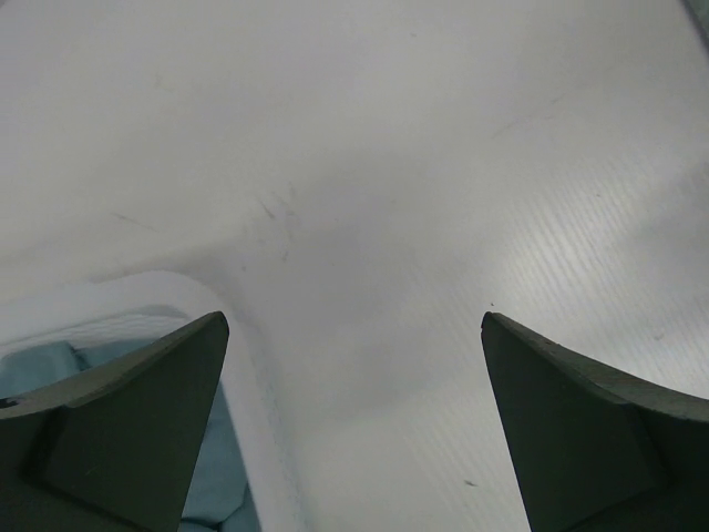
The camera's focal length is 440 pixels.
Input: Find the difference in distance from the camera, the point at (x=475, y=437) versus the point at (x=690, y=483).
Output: 19.6 cm
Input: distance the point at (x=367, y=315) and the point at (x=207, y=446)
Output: 11.9 cm
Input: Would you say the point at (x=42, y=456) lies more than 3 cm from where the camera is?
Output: yes
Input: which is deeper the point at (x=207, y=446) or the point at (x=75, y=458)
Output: the point at (x=207, y=446)
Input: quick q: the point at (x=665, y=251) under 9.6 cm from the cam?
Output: no
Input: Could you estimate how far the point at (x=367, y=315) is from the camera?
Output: 26.2 cm
